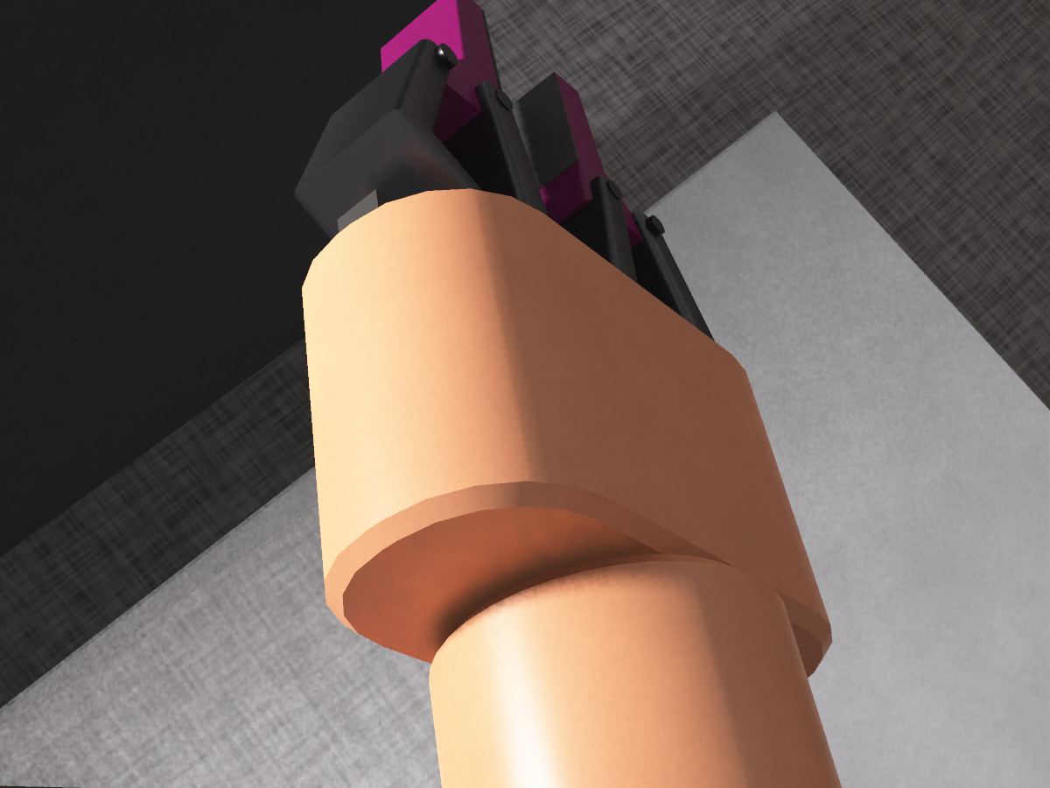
The point at x=230, y=157 is how far from the camera (m)? Number only.
0.850

In this picture, how far from the camera is the point at x=277, y=449 (m)? Number only.
1.309

What's nearer the camera in this picture, the point at x=237, y=189 or the point at x=836, y=249?
point at x=836, y=249

how far is the point at x=230, y=157 from the point at x=277, y=449 in real life
Give it in m. Number only.
0.506

Estimate, in the real 3D scene, the distance from the point at x=836, y=249 to the point at x=396, y=94. Give it in m. Number only.
0.492

The point at x=158, y=531 is how far from the camera (m)? Number only.
1.259

distance camera the point at x=818, y=570
Give it in m. Number only.
0.615

Depth to the point at x=396, y=94, please. Give it in m. Number only.
0.214

